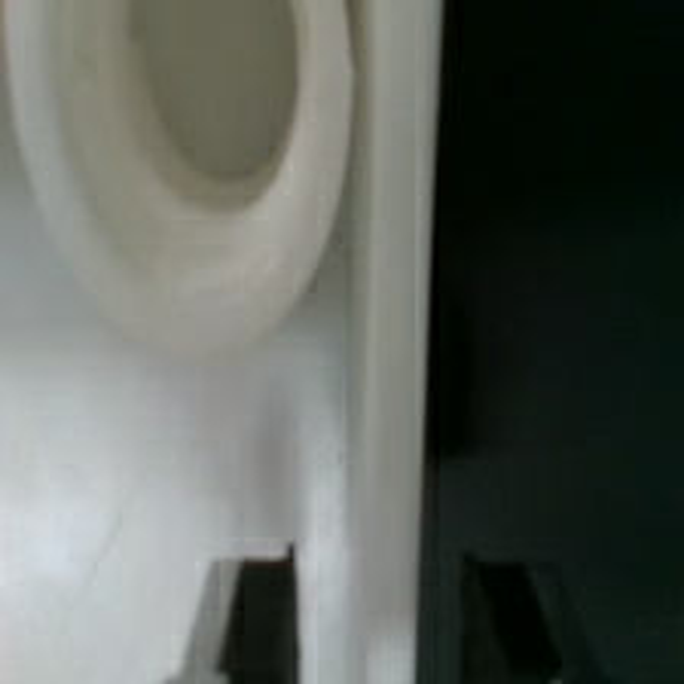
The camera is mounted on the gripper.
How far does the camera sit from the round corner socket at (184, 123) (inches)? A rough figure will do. 3 inches.
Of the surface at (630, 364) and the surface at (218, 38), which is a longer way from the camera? The surface at (630, 364).
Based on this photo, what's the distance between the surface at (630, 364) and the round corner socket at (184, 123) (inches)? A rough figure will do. 4 inches.
